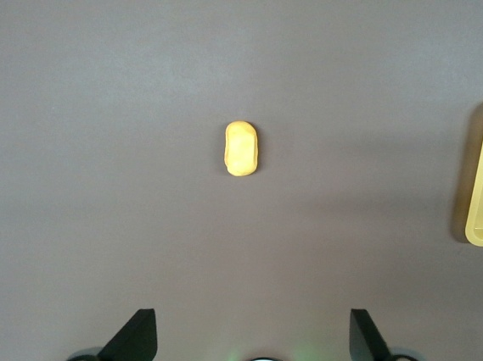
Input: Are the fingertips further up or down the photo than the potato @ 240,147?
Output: In the photo, the fingertips appear further down.
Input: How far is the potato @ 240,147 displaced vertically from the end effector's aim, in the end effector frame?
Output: Around 12.6 cm up, I think.
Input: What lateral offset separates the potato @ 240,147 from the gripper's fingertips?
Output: Close to 4.6 cm left.
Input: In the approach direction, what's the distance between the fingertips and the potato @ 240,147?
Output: 39.0 cm along the approach axis.
